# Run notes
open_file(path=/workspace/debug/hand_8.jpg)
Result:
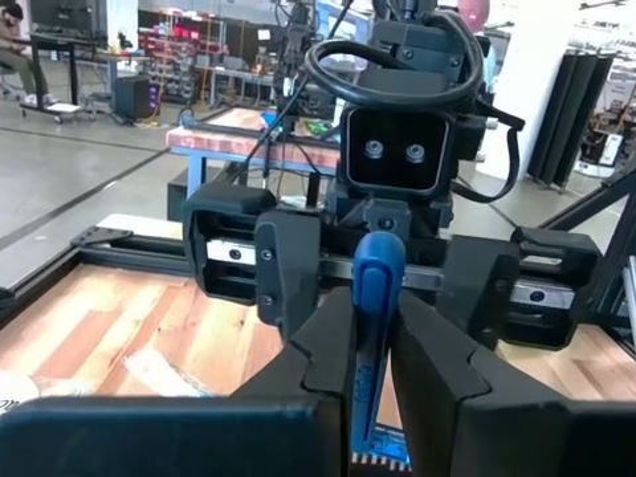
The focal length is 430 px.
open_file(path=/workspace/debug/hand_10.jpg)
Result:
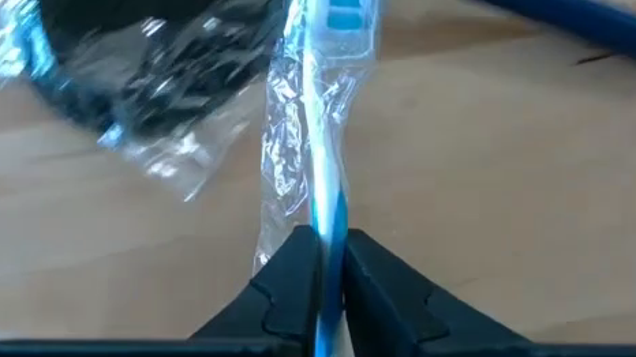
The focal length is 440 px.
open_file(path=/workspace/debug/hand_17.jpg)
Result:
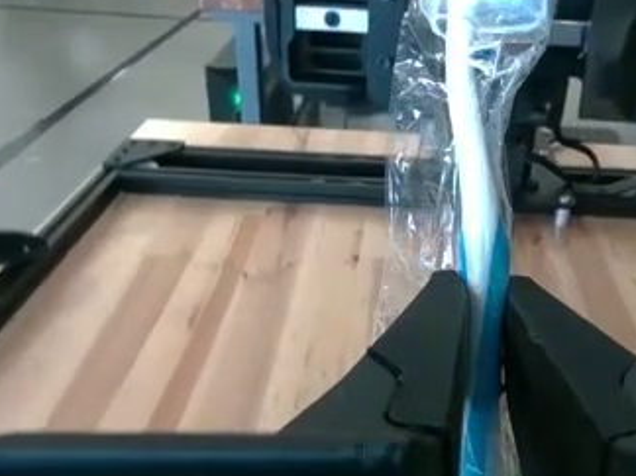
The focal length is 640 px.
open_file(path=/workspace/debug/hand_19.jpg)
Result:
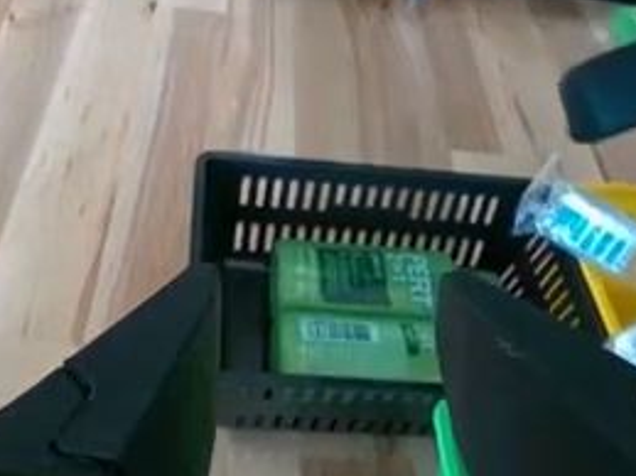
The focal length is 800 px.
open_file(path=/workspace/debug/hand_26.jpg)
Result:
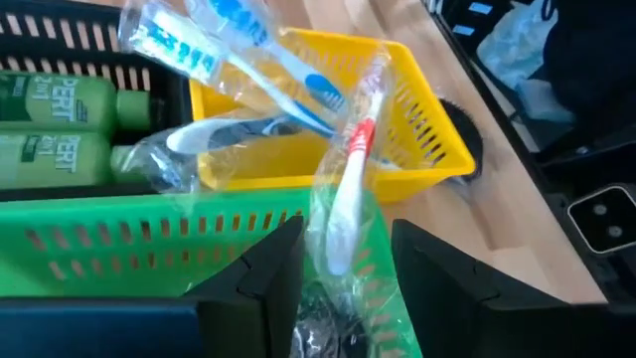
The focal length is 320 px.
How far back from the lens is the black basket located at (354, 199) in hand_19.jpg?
The depth is 0.351 metres.

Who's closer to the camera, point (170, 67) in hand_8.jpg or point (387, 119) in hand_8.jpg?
Pretty sure it's point (387, 119) in hand_8.jpg.

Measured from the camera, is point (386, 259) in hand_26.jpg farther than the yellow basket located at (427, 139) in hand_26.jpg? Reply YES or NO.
NO

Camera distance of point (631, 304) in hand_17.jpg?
Roughly 0.469 metres from the viewpoint.

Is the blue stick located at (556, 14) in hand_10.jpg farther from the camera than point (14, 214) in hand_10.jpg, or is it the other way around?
My answer is the blue stick located at (556, 14) in hand_10.jpg.

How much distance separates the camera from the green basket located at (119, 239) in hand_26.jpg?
The camera is 0.126 metres from the green basket located at (119, 239) in hand_26.jpg.

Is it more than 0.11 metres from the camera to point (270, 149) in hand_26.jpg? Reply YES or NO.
YES

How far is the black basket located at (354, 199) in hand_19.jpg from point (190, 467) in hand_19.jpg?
Close to 0.271 metres.

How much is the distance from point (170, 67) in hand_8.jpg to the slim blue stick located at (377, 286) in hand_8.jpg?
Somewhere around 4.496 metres.

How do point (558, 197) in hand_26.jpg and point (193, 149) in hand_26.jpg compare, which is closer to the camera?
Point (193, 149) in hand_26.jpg is nearer the lens.

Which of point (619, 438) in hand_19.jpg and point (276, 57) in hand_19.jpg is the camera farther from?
The more distant is point (276, 57) in hand_19.jpg.

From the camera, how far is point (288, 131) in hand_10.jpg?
It's about 0.121 metres away.

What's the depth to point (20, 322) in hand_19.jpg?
About 0.322 metres.

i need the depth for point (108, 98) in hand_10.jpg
I'd estimate 0.121 metres.

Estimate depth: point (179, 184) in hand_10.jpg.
About 0.122 metres from the camera.

